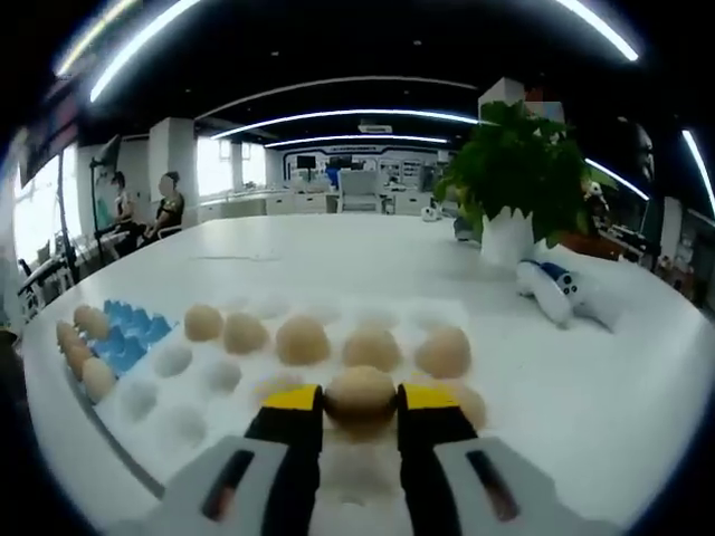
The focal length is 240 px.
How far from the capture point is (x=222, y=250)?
55.3cm

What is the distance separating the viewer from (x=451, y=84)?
258.8 centimetres

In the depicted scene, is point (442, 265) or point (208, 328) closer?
point (208, 328)

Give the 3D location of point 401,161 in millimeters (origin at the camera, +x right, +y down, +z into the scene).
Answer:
(1197, -3385, 6252)

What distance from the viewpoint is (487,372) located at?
18.8 centimetres

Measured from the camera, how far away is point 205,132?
12.756 ft

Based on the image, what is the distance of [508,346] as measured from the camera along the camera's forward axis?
0.711 feet

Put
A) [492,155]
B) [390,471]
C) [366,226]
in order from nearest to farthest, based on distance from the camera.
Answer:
1. [390,471]
2. [492,155]
3. [366,226]

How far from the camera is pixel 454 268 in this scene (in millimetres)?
434

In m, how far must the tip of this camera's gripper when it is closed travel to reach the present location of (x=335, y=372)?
0.038

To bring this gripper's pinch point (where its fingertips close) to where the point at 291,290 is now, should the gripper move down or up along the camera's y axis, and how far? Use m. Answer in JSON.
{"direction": "up", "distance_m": 0.033}

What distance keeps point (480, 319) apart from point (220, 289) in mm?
401

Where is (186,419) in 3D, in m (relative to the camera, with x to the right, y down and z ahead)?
(-0.112, 0.092, 0.098)

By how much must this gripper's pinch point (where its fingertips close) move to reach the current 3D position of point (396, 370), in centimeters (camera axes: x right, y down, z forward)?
(1.3, 0.9, 2.3)

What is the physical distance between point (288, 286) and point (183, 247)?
0.542 metres

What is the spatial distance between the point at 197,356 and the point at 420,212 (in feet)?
8.499

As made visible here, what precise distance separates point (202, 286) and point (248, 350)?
28.3 cm

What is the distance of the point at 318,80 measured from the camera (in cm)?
278.3

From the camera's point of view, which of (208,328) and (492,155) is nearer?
(208,328)

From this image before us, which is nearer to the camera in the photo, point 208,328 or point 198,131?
point 208,328

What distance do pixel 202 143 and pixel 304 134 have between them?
304.2 cm

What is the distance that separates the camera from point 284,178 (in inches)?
264.85

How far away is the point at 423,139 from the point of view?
5775 mm

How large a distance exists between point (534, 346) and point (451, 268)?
245 millimetres

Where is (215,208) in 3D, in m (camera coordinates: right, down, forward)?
(-2.087, -0.978, 2.799)

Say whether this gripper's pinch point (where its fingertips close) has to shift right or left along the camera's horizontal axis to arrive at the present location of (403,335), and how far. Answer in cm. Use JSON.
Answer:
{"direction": "right", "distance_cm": 2.4}

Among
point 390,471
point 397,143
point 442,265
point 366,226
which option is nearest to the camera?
point 390,471
